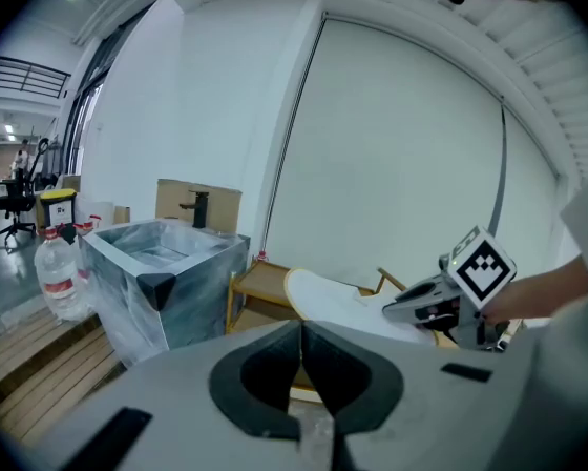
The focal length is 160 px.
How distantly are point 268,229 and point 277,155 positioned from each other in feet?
1.407

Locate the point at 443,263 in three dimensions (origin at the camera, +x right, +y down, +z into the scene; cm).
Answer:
(22.7, 4.1, 18.4)

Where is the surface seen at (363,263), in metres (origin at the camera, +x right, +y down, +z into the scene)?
(0.435, 0.173, 0.928)

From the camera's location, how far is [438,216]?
820 millimetres

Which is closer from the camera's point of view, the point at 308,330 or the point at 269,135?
the point at 308,330

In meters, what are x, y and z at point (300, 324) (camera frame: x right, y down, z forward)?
(0.004, 0.059, 0.097)

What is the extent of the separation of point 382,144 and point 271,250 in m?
0.928

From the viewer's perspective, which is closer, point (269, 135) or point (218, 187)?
point (269, 135)

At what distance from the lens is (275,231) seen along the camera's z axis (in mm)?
934

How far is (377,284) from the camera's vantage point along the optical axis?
948 mm

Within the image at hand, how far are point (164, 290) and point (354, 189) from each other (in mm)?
935

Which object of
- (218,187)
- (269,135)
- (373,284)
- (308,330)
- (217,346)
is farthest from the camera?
(373,284)

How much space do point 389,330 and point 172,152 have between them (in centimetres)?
125.1

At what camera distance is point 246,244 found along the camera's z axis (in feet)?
2.342

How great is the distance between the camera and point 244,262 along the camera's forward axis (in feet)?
2.378

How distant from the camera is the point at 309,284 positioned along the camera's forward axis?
1.028 feet

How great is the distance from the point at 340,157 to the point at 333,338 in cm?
94.3

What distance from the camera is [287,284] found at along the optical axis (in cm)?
31.3

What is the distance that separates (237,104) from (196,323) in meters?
1.003

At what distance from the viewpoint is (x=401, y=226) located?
864 mm

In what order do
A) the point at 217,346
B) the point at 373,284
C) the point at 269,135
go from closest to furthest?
the point at 217,346 < the point at 269,135 < the point at 373,284

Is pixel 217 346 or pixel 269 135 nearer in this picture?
pixel 217 346

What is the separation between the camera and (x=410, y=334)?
0.196 metres
